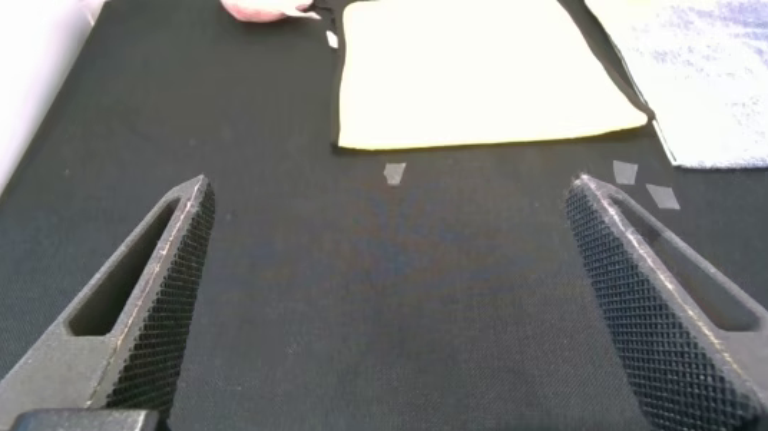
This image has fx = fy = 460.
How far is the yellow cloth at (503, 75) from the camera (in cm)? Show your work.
Physical span ≈ 29.2 cm
Endpoints: (343, 75), (606, 75)
Span in pixels = 606 - 343 = 263 px
Distance = focal length * physical span / span in pixels = 460 * 29.2 / 263 = 51.1 cm
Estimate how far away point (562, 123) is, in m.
0.469
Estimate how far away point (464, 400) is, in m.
0.299
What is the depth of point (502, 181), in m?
0.430
